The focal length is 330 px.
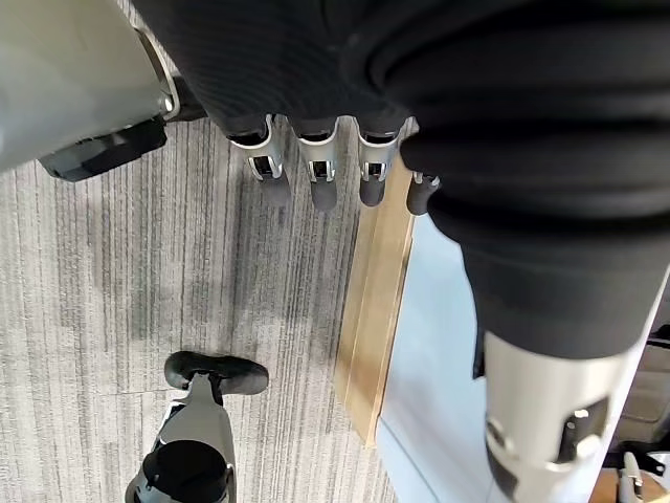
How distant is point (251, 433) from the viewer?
0.663m

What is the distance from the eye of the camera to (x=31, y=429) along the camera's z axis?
0.548m

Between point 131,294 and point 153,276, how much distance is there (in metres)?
0.048

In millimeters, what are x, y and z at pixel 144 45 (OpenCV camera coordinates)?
(-139, -159, 229)

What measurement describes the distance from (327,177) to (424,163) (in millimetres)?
106

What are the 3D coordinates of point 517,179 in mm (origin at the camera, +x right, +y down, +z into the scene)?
(27, -14, 51)

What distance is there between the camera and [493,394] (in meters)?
0.076

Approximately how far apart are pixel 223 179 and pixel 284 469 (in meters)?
0.609

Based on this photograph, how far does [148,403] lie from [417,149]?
2.282 feet

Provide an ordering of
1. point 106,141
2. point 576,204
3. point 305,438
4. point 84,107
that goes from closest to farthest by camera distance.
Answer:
point 576,204
point 84,107
point 106,141
point 305,438

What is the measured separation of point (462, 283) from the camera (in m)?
0.375

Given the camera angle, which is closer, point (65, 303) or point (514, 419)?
point (514, 419)

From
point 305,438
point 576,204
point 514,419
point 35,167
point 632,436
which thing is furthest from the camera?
point 305,438

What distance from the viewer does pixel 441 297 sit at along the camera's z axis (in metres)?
0.406

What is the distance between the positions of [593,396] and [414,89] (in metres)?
0.067

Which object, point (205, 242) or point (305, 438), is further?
point (305, 438)

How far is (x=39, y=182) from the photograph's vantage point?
489mm

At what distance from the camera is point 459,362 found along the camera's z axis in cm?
36.7

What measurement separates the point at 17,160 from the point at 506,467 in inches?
10.65

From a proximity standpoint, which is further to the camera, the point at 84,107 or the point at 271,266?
the point at 271,266

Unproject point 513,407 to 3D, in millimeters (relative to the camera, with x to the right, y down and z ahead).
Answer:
(37, 30, 71)

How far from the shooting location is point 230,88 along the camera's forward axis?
75 millimetres

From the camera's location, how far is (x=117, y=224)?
52.8 centimetres
